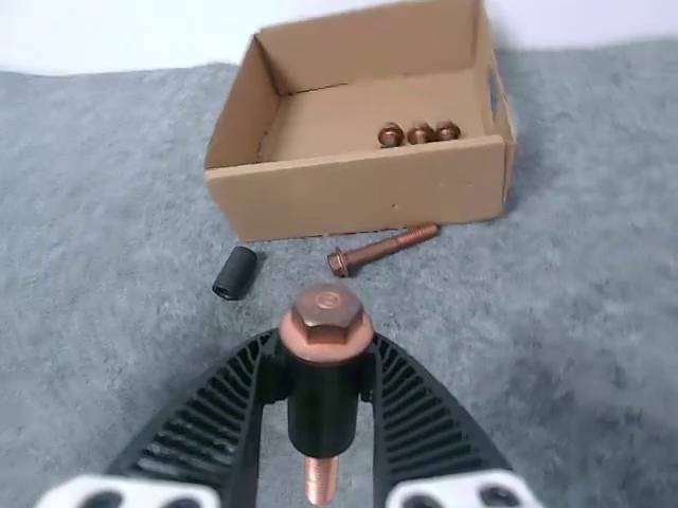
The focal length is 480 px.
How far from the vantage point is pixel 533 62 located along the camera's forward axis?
39.1 centimetres

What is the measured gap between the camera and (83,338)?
33.5 cm

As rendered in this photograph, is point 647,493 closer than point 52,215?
Yes

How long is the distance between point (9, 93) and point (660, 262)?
2.345 ft

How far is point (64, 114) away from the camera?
526mm

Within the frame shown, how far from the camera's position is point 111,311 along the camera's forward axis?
34.2 centimetres

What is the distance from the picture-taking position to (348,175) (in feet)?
0.954

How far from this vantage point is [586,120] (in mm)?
340

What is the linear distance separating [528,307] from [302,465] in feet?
0.491

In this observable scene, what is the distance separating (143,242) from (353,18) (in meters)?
0.251

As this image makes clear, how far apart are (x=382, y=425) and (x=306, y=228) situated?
0.803 feet

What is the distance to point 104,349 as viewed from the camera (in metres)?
0.324

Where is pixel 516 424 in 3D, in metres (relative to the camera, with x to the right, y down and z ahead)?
(0.082, 0.084, 0.235)

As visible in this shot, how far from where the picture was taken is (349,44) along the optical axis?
0.416 metres

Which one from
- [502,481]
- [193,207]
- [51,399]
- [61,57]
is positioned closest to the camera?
[502,481]

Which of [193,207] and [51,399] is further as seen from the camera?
[193,207]

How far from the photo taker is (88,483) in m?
0.074

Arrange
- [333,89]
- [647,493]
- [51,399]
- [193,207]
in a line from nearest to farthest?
[647,493] < [51,399] < [193,207] < [333,89]

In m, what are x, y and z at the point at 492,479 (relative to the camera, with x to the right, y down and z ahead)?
(0.023, 0.036, 0.076)

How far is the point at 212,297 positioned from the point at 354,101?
0.207 metres

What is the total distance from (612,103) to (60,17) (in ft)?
1.878

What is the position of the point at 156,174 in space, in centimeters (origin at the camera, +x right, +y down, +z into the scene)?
(-16.9, -7.1, 42.2)

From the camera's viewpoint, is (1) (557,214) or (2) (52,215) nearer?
(1) (557,214)
